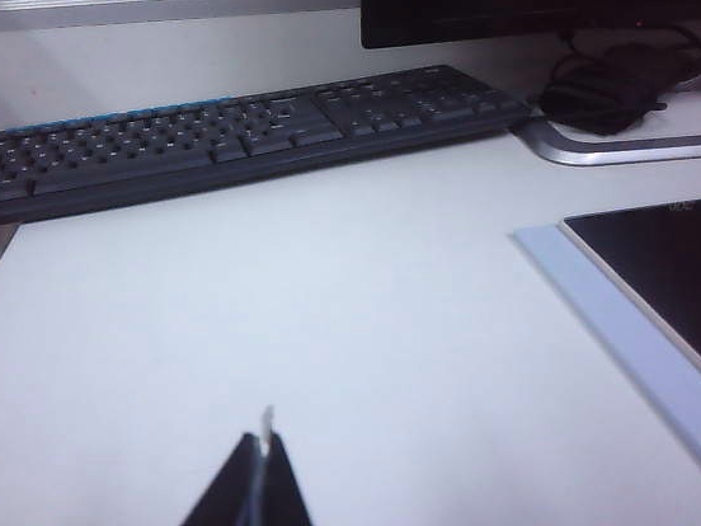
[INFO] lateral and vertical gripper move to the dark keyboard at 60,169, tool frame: Left by 15cm and down by 7cm.
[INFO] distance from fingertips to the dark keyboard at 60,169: 31cm.
